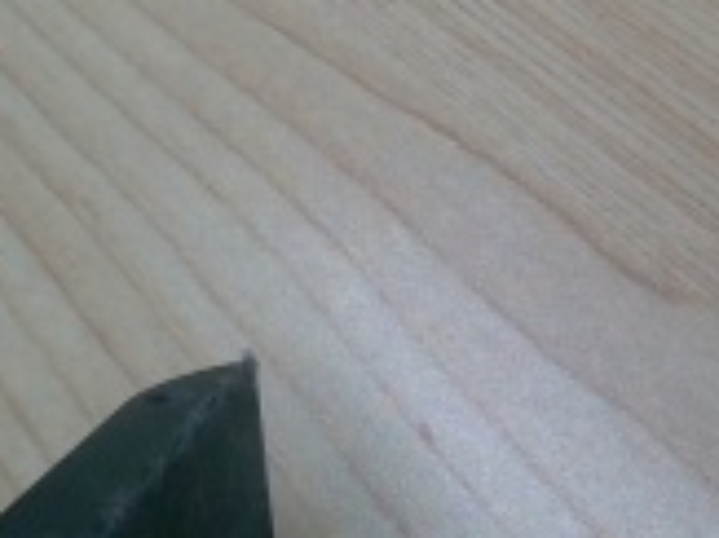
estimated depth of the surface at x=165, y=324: 12.4 centimeters
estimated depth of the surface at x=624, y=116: 13.1 centimeters
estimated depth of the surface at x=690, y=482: 10.0 centimeters
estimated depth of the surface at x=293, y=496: 10.8 centimeters
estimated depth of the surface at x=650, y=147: 12.7 centimeters
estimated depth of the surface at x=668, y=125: 12.9 centimeters
